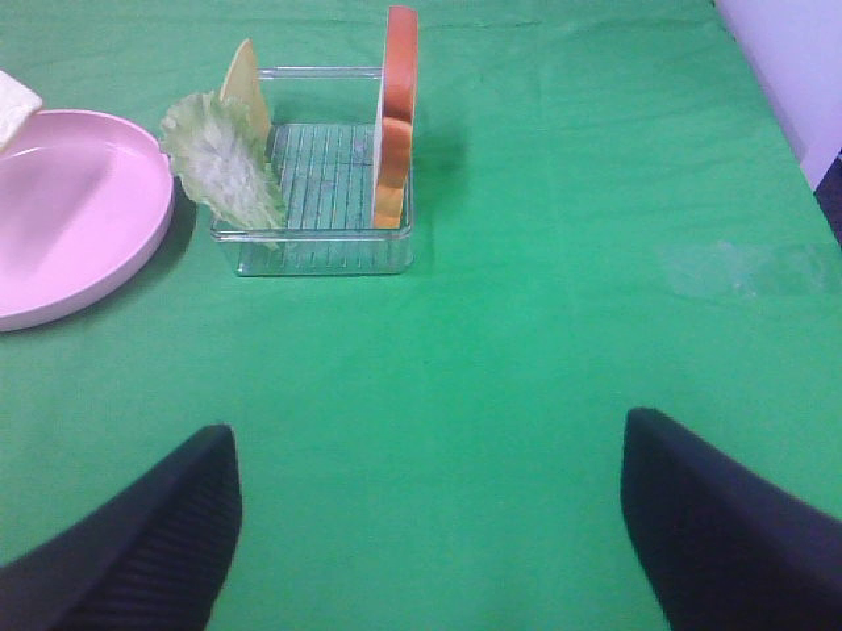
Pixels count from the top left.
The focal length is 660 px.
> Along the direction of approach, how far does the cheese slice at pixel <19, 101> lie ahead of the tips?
34.0 centimetres
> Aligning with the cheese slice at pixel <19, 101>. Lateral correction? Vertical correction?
left by 24.8 centimetres, then up by 3.5 centimetres
